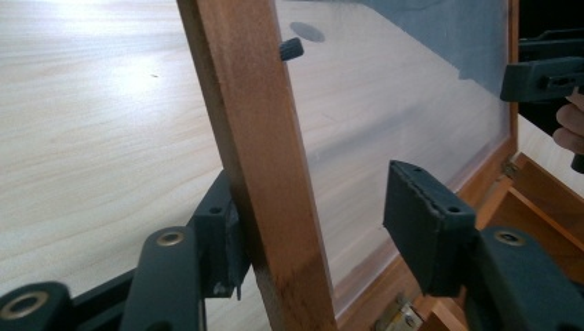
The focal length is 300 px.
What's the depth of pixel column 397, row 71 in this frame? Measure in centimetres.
approximately 12.3 cm

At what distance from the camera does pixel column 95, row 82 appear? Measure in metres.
approximately 0.207 m

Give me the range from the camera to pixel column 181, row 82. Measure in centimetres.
approximately 23.7 cm

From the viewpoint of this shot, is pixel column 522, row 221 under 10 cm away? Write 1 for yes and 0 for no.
0

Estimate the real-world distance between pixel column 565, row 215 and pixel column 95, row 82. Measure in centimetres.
approximately 35.6 cm

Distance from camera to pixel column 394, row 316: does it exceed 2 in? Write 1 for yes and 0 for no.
1

